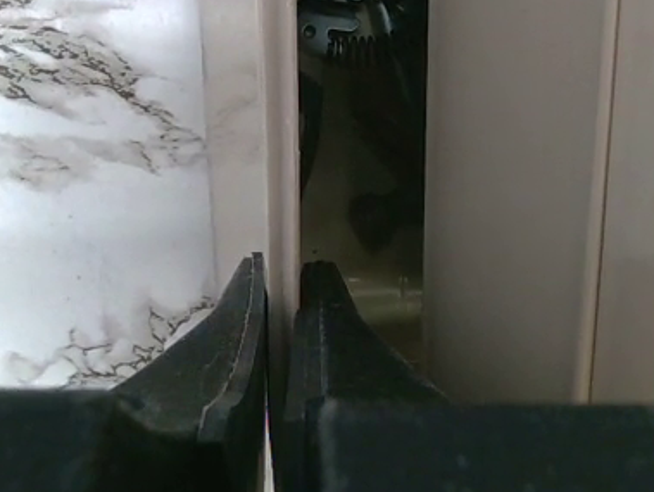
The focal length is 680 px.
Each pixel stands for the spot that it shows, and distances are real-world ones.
Estimate the distance that separates the point at (x=12, y=451) and the point at (x=119, y=311). -> approximately 19.1 centimeters
How far off is the point at (x=119, y=311) from whoever took this picture? -> approximately 21.6 centimeters
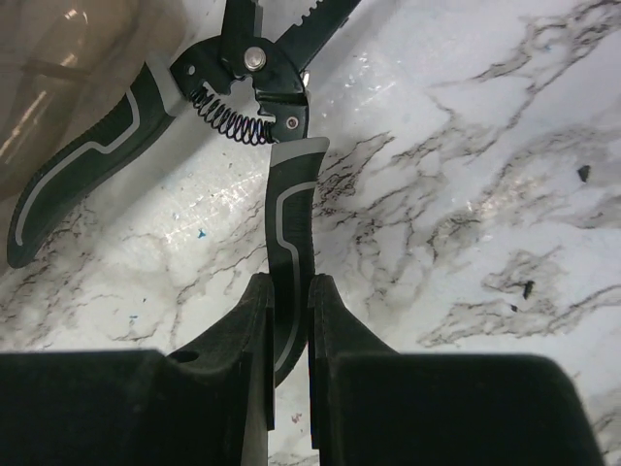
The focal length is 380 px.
Estimate the distance that separates the point at (x=32, y=116) and the point at (x=126, y=418). -> approximately 21.4 centimeters
How far off is the point at (x=126, y=418) from whoever took this picture? -> approximately 3.2 centimeters
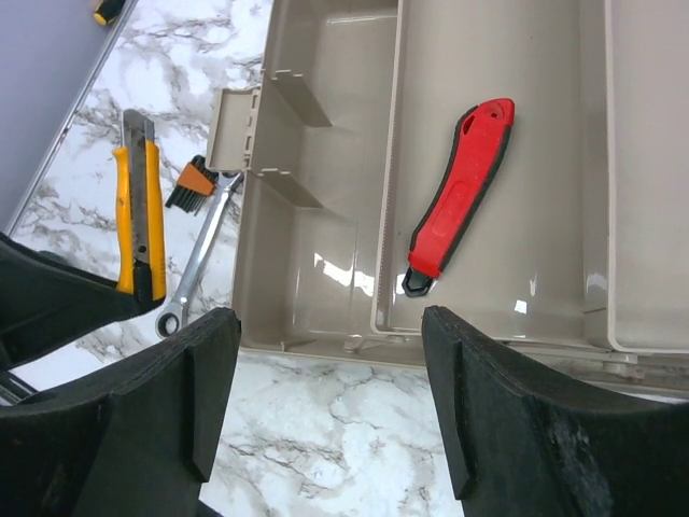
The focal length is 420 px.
Estimate the distance that separates the point at (x=411, y=321) and the point at (x=180, y=136). -> approximately 41.4 centimeters
How far off is the point at (x=605, y=349) from whoever took this picture? -> approximately 21.4 centimeters
